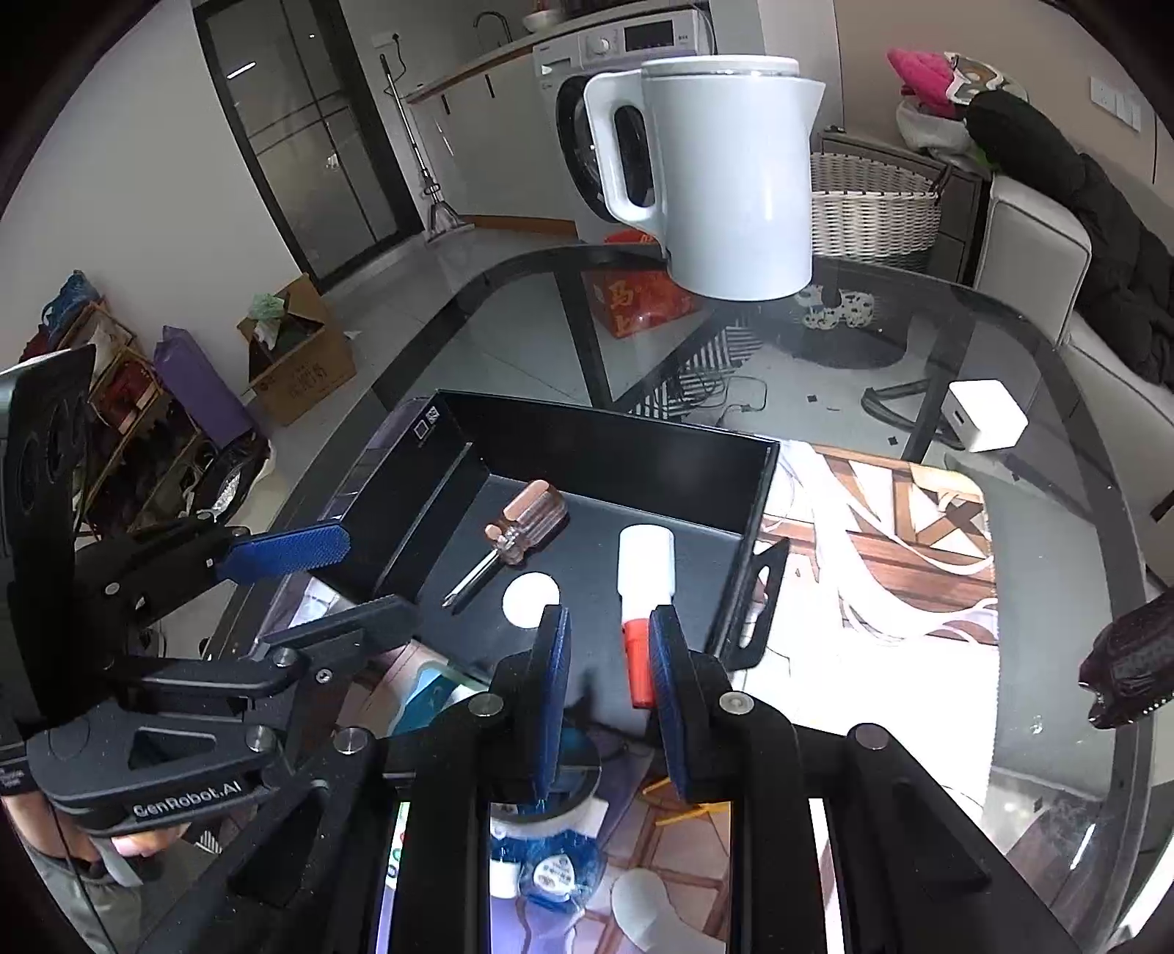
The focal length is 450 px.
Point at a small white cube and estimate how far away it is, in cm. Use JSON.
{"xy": [984, 415], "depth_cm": 21.1}
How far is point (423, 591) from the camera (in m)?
0.236
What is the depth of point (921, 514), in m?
0.206
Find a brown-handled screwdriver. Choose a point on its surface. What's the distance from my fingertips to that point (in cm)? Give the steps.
Where the fingertips would meet: at (612, 632), depth ≈ 12.9 cm
Brown-handled screwdriver: at (536, 511), depth ≈ 22.3 cm
Forward = object depth - fingertip depth = 22.3 - 12.9 = 9.4 cm
Right of the fingertips ≈ -3.7 cm
Down from the fingertips ≈ -3.5 cm
Total distance = sqrt(forward^2 + right^2 + down^2) = sqrt(9.4^2 + (-3.7)^2 + (-3.5)^2) = 10.7 cm
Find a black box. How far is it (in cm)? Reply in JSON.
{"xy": [446, 459], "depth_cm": 24.4}
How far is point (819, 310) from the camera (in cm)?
32.9
